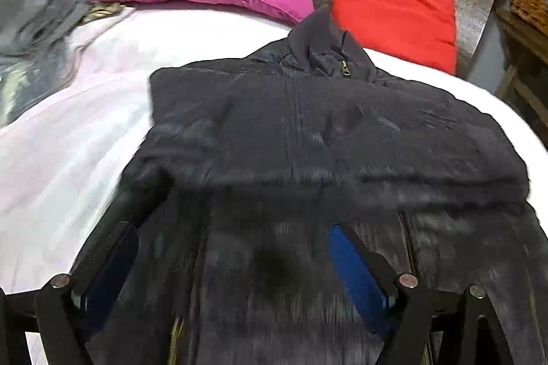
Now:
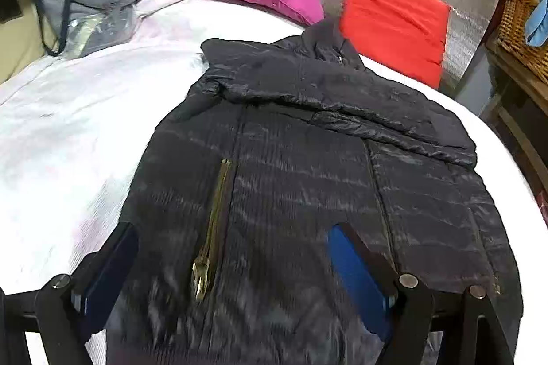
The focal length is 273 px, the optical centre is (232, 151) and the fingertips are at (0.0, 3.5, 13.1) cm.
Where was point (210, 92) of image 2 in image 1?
[148, 183]
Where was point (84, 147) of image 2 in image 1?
[11, 273]
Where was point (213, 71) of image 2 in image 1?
[153, 141]
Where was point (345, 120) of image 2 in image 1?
[371, 190]
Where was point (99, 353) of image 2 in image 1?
out of view
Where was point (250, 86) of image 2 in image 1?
[211, 165]
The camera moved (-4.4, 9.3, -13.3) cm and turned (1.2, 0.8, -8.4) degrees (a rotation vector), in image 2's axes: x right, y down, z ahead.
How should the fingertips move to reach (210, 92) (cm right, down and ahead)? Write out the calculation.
In image 1: (148, 183)
Lens distortion: small
Corrected for the turn = (148, 183) rotated by (-1.2, -0.8, 8.4) degrees = (139, 176)
Parallax in y = 176 − 92 = 84 px
Pixels from centre = 176 − 151 = 25 px
Depth = (focal length × move down − pixels from centre × move ahead) ÷ parallax = (273 × 9.3 − 25 × (-13.3)) ÷ 84 = (2538.9 − (-332.5)) ÷ 84 = 2871.4 ÷ 84 = 34.2 cm
Right of the camera = (x − centre x) × depth ÷ focal length = (210 − 232) × 34.2 ÷ 273 = -2.8 cm
Down from the camera = (y − centre y) × depth ÷ focal length = (92 − 151) × 34.2 ÷ 273 = -7.4 cm
Offset = (right, down, depth) − fingertips = (-2.8, -7.4, 34.2) − (0.0, 3.5, 13.1) = (-2.8, -10.9, 21.1) cm
Would closing now pinch that exact spot? no
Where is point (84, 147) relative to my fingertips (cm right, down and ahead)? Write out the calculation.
In image 1: (11, 273)
Lens distortion: too large to triangulate
Depth by eye ≈ 27.6 cm
Right of the camera ≈ -16.7 cm
Down from the camera ≈ -0.4 cm
Offset = (right, down, depth) − fingertips = (-16.7, -0.4, 27.6) − (0.0, 3.5, 13.1) = (-16.7, -3.9, 14.5) cm
Would closing now pinch that exact spot? no
